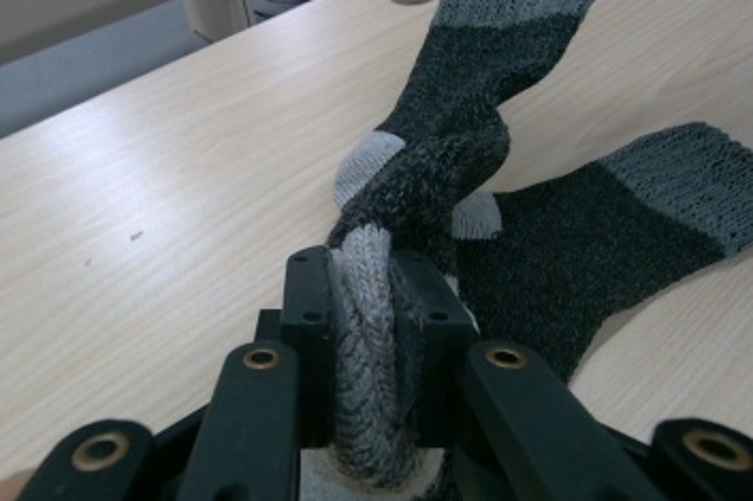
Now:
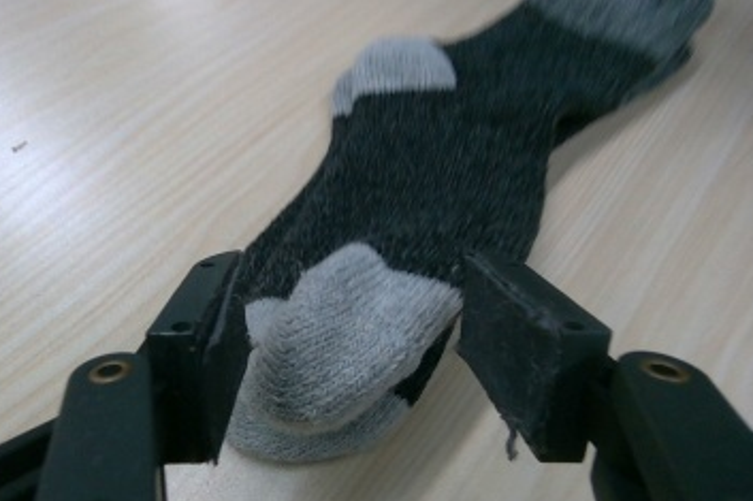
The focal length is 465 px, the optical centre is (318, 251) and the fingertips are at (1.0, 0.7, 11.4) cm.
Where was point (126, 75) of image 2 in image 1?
[233, 174]
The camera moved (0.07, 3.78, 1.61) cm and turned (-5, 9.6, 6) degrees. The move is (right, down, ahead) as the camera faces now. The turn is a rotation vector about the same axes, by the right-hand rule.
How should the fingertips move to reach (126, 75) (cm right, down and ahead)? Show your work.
Match in image 1: (233, 174)
Lens distortion: small
With the camera's turn undone = (233, 174) rotated by (5, -9.6, -6) degrees = (136, 141)
Shift in y = 141 − 75 = 66 px
Pixels from centre = 141 − 251 = -110 px
Depth = (focal length × move down − pixels from centre × move ahead) ÷ shift = (465 × 3.78 − (-110) × 1.61) ÷ 66 = (1757.7 − (-177.1)) ÷ 66 = 1934.8 ÷ 66 = 29.3 cm
Right of the camera ≈ -12.2 cm
Down from the camera ≈ -11.3 cm
From the fingertips = (right, down, depth) − fingertips = (-12.2, -11.3, 29.3) − (1.0, 0.7, 11.4) = (-13.2, -12.0, 17.9) cm
Between the fingers? no
